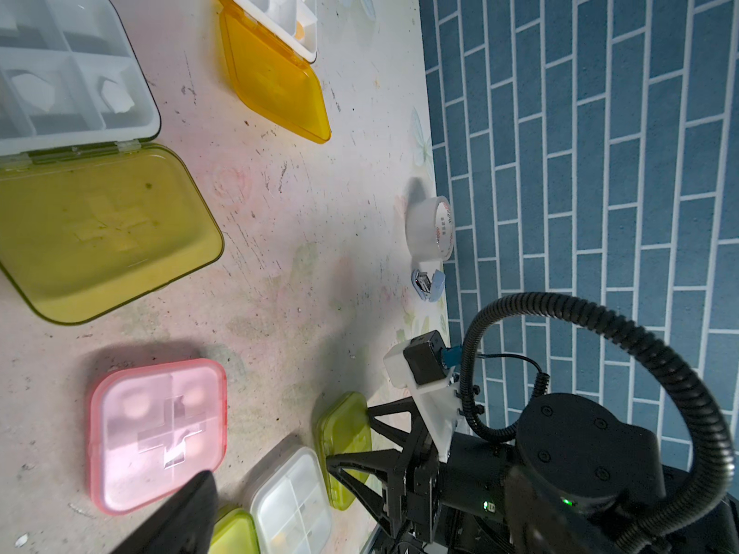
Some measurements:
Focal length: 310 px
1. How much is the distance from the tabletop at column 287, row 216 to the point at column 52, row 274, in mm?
around 163 mm
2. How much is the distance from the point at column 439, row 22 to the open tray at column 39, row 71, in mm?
around 632 mm
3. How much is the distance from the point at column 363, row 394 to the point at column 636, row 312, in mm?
around 497 mm
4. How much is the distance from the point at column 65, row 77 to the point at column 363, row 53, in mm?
around 323 mm
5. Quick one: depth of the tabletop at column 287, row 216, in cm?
around 27.9 cm
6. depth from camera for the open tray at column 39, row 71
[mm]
around 137 mm
